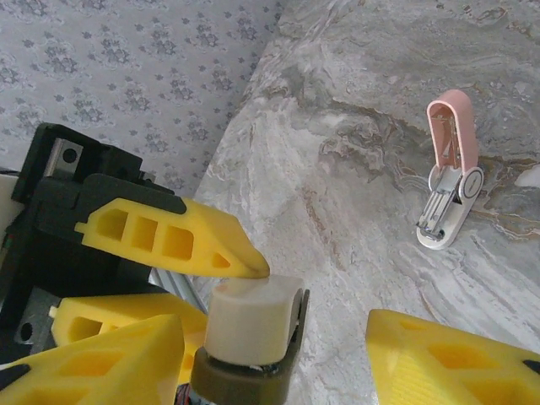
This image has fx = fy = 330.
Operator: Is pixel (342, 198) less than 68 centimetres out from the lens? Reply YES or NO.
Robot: YES
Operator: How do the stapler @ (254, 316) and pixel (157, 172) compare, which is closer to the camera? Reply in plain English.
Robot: The stapler @ (254, 316) sits closer.
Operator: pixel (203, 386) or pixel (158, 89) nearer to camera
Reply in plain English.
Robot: It's pixel (203, 386).
